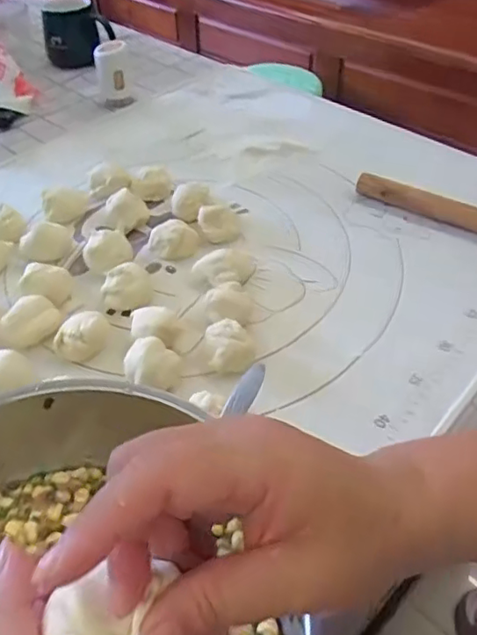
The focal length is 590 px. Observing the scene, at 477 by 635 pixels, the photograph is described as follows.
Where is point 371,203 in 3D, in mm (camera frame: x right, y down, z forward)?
(146, -127, 651)

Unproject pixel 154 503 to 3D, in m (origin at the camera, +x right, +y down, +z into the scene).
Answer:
(-0.026, 0.056, 0.183)

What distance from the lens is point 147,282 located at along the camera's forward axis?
21.48 inches

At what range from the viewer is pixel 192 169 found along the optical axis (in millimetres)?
699

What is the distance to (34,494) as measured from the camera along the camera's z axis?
38.1cm

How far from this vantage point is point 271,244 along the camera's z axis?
0.605 meters

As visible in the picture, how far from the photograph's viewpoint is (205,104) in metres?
0.847

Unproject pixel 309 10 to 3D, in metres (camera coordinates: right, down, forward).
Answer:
(0.185, -0.797, 1.487)

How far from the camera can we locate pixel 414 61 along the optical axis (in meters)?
1.356

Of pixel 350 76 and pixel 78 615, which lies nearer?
pixel 78 615

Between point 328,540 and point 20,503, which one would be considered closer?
point 328,540

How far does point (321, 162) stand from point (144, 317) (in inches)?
13.73

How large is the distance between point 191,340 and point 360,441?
15.6cm

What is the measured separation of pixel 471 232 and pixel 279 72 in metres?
0.998

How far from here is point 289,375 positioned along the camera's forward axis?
0.482 m

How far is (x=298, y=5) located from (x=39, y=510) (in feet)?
5.130

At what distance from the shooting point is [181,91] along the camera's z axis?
87.5 centimetres

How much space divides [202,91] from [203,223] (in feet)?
1.203

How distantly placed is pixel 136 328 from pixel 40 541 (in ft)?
0.615

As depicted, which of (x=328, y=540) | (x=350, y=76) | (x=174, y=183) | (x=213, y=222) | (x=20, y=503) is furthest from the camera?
(x=350, y=76)

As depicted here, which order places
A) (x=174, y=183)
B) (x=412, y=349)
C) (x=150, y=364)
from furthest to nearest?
(x=174, y=183) > (x=412, y=349) > (x=150, y=364)

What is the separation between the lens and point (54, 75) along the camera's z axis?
38.01 inches
